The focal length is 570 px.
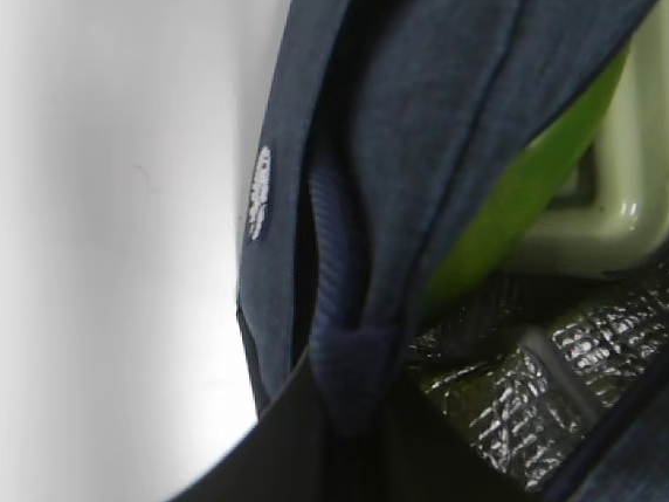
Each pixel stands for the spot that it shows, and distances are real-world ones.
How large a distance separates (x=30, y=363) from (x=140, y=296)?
6.2 centimetres

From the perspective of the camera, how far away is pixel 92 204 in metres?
0.284

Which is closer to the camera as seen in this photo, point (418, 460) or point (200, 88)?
point (418, 460)

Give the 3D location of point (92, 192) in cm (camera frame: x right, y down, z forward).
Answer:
(-11.8, -2.9, 28.3)

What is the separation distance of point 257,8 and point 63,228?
144 mm

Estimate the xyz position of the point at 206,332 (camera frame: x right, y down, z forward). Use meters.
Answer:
(-0.065, 0.041, 0.294)

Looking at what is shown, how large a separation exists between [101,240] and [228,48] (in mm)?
113

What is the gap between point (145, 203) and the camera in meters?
0.285

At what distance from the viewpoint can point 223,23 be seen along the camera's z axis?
278mm

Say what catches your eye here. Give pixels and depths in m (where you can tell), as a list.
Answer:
- bag wall (350, 357): 0.097 m
- green cucumber (515, 194)
- box (630, 170)

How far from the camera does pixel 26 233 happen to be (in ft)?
0.930

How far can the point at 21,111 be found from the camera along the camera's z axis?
0.277 metres

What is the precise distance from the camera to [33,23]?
27.2cm

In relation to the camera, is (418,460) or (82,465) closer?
(418,460)

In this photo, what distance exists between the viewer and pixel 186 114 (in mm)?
282

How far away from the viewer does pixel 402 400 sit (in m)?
0.095

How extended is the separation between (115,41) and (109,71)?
15mm
